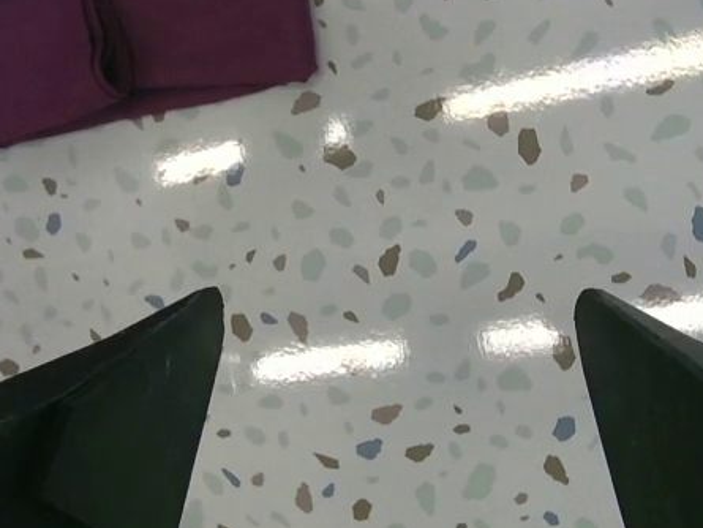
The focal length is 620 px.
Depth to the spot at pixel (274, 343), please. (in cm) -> 40.9cm
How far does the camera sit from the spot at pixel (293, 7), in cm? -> 35.9cm
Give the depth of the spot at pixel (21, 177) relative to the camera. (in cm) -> 45.2cm
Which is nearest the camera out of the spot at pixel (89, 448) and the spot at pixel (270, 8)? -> The spot at pixel (89, 448)
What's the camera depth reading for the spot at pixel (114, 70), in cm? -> 38.9cm
